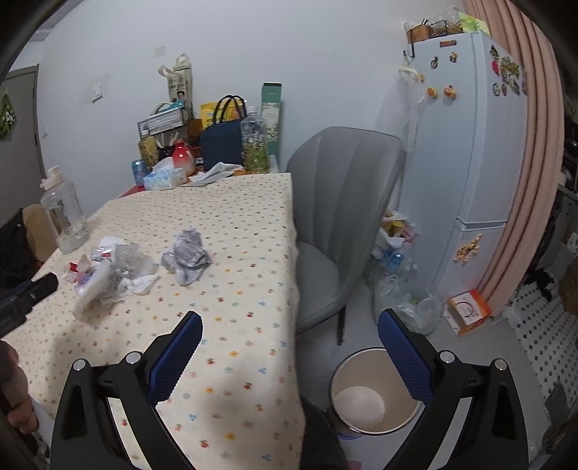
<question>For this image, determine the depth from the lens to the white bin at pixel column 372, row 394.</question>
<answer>The depth is 584 millimetres.</answer>
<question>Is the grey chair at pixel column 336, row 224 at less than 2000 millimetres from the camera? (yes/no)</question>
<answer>yes</answer>
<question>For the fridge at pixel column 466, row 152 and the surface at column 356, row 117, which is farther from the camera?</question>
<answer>Probably the surface at column 356, row 117.</answer>
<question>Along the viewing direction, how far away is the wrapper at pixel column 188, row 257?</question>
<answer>It's 287 millimetres away.</answer>
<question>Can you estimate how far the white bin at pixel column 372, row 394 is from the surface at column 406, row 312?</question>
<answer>Somewhere around 436 millimetres.</answer>
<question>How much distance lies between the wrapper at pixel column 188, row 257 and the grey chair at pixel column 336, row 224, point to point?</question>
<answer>565 millimetres or so.</answer>
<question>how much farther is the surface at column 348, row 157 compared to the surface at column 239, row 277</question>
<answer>389 millimetres, approximately.</answer>
